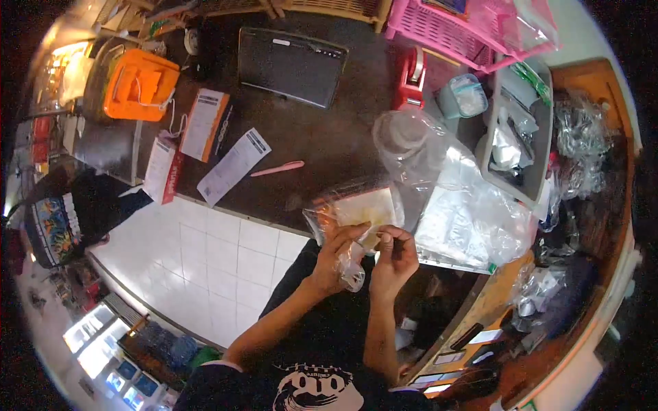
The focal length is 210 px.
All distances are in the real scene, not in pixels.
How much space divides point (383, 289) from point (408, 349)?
1516mm

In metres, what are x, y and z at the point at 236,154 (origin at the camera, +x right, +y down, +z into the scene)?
(-0.237, -0.125, 0.496)

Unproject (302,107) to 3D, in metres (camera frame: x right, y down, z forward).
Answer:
(-0.064, -0.234, 0.479)

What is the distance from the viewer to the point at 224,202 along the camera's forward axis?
0.531 m

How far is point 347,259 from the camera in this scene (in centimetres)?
30.5

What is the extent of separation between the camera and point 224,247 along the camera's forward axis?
1.486m

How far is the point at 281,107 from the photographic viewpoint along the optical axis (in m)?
0.477

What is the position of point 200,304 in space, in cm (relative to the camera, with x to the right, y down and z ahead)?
(-137.5, 109.3, 175.2)

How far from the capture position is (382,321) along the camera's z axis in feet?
1.073

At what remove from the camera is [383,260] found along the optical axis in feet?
1.069

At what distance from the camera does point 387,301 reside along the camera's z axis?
0.320 meters

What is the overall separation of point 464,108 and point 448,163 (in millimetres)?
158

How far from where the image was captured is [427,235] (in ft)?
1.692

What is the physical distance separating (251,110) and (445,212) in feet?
1.892

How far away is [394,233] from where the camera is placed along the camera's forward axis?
337 millimetres

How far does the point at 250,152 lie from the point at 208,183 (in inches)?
6.20
